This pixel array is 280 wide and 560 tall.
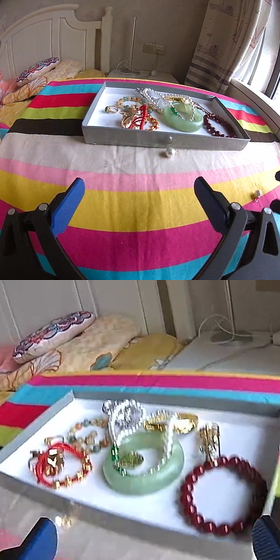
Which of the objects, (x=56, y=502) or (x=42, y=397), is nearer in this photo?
(x=56, y=502)

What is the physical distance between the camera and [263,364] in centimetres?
75.4

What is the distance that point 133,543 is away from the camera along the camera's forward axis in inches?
8.35

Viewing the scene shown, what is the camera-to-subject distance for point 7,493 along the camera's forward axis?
0.30 meters

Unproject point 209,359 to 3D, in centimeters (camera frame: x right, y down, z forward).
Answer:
(20.7, -18.4, 84.4)

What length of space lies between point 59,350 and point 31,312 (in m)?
0.63

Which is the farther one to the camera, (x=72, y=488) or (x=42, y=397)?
(x=42, y=397)

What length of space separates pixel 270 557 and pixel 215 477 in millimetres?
163

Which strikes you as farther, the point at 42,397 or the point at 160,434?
the point at 42,397

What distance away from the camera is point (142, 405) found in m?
0.36

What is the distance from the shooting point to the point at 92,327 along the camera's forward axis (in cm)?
112.1

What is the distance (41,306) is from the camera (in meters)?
1.39

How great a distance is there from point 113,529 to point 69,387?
34.2 centimetres

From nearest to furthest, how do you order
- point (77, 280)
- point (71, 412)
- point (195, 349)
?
point (71, 412) → point (195, 349) → point (77, 280)

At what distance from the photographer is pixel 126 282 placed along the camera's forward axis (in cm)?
111.2

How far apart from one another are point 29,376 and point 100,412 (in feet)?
2.46

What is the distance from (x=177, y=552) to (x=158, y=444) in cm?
12.2

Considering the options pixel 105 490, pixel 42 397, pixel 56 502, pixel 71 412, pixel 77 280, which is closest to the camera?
pixel 56 502

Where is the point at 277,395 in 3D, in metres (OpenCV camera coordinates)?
(0.176, -0.035, 0.343)

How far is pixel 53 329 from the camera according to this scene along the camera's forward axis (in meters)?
1.04

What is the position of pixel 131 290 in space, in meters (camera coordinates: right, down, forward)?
(-0.040, -0.539, 1.123)

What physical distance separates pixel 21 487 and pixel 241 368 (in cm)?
66.6

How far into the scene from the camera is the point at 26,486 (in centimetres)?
26.2
